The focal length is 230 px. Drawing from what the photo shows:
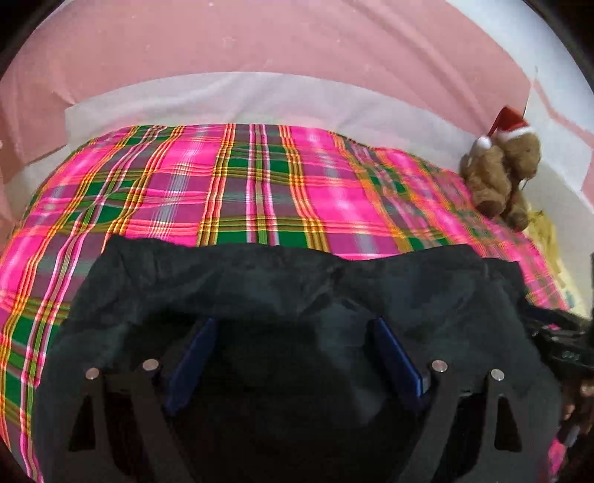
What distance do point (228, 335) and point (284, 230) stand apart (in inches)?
7.55

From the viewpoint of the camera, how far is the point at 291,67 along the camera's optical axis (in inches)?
16.80

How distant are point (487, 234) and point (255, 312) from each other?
620 millimetres

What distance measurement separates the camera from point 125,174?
30.1 cm

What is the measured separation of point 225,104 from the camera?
47.7cm

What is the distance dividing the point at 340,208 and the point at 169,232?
0.829ft

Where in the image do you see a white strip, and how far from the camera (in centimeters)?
(260, 100), 48.6 centimeters

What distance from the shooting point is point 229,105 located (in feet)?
1.577

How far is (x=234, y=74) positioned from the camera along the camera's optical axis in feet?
1.381

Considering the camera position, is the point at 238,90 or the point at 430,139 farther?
the point at 430,139

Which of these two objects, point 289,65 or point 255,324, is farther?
point 289,65

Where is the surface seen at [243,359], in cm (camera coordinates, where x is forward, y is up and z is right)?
(10.6, -5.3, -2.6)

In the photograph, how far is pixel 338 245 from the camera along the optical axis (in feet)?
0.962

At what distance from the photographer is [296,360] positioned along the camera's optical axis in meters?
0.108

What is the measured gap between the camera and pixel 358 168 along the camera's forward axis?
1.502 feet

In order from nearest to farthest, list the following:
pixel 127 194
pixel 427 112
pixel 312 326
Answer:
pixel 312 326 < pixel 127 194 < pixel 427 112

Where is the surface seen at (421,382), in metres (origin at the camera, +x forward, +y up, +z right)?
(0.062, -0.045, 0.045)

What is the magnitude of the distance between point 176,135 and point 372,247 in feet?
1.560
